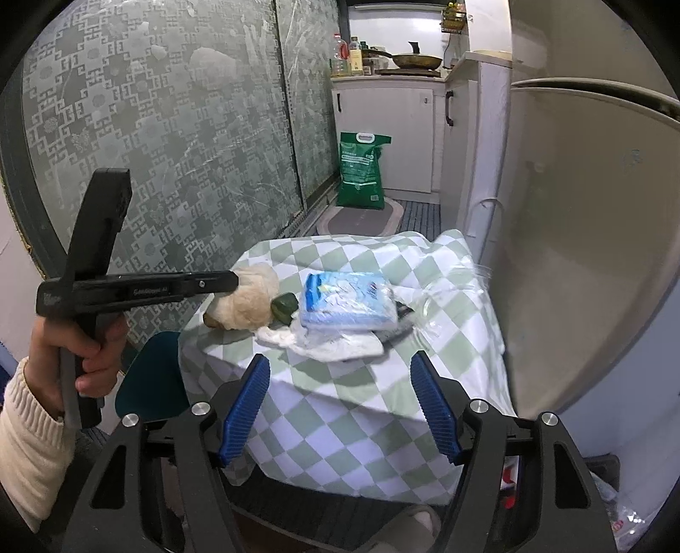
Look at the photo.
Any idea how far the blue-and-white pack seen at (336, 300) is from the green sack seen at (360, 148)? approximately 1.285 m
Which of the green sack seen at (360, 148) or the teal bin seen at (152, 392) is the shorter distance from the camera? the teal bin
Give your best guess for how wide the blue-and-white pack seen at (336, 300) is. approximately 0.073 m
